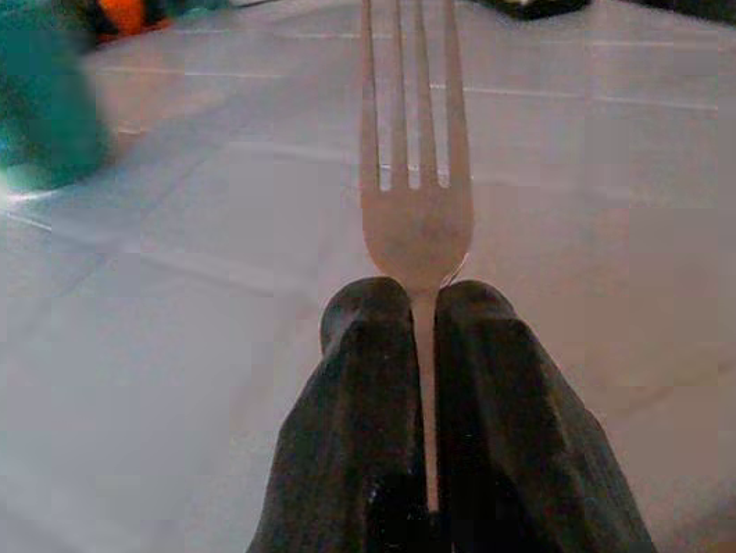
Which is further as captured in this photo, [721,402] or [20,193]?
[20,193]

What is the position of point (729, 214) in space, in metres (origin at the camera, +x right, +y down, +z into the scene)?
(0.136, -0.023, 0.212)

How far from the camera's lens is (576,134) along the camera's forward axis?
278 mm

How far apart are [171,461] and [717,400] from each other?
14.8 centimetres

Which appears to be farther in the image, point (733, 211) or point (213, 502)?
point (733, 211)

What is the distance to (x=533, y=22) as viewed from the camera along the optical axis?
17.58 inches

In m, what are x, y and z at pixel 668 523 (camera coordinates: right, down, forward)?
(0.070, 0.058, 0.132)

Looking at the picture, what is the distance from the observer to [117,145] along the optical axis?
0.349 meters

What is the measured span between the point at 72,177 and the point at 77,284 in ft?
0.321

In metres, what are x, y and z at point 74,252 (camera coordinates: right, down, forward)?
(-0.135, -0.011, 0.255)

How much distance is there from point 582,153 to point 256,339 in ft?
0.574

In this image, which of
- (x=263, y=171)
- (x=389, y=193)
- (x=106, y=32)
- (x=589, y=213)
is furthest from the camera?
(x=106, y=32)

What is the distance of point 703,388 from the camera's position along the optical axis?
153 mm

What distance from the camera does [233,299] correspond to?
209 millimetres

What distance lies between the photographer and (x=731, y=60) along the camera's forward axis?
33.1 centimetres

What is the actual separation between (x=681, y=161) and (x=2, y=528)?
27.9 centimetres

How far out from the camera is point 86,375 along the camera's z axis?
0.189 metres

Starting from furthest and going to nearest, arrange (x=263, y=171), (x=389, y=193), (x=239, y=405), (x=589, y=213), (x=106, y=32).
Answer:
(x=106, y=32), (x=263, y=171), (x=589, y=213), (x=239, y=405), (x=389, y=193)

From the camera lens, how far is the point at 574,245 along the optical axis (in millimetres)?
208

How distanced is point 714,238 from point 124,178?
284mm

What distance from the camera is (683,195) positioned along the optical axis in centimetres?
22.5

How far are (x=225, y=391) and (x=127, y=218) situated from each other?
0.454 feet

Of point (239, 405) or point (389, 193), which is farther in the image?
point (239, 405)
